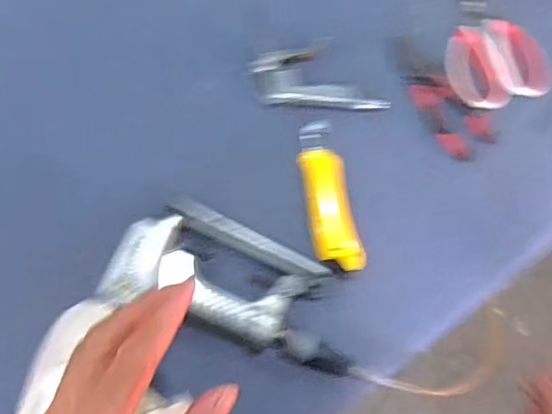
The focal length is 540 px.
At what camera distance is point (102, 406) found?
9.17 inches

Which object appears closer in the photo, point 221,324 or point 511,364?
point 221,324

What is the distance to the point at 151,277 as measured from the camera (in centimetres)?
51.4

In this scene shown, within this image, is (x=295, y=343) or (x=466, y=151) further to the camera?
(x=466, y=151)

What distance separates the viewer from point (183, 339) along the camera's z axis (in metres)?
0.534

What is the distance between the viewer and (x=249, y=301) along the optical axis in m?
0.530

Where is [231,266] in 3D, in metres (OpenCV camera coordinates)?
(-0.046, 0.061, 0.550)

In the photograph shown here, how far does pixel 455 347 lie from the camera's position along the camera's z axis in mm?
1362

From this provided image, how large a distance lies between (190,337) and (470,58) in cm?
43.9

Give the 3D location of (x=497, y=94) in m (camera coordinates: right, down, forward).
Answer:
(0.253, -0.128, 0.613)

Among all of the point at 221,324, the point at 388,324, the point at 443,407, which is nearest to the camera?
the point at 221,324

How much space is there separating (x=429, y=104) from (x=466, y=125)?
4.9cm

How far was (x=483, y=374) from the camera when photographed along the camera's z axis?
1324mm

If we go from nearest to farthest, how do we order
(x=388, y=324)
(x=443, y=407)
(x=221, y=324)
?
(x=221, y=324)
(x=388, y=324)
(x=443, y=407)

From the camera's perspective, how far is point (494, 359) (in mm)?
1337

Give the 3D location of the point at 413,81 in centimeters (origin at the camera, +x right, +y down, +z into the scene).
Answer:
(15.6, -14.2, 61.3)

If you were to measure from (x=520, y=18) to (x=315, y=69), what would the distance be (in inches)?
10.59

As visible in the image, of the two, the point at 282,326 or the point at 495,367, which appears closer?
the point at 282,326

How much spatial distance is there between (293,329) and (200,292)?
0.098 metres

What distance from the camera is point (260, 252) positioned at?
54.6cm

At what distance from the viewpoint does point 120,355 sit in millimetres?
250

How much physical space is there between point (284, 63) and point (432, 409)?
3.371 feet

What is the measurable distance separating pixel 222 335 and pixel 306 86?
28.1 cm
